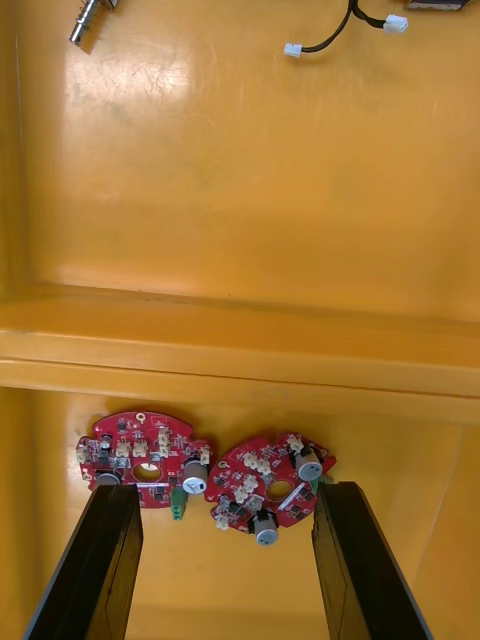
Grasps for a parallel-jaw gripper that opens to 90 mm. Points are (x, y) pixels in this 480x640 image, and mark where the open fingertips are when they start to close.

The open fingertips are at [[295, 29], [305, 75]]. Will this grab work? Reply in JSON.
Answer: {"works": true}

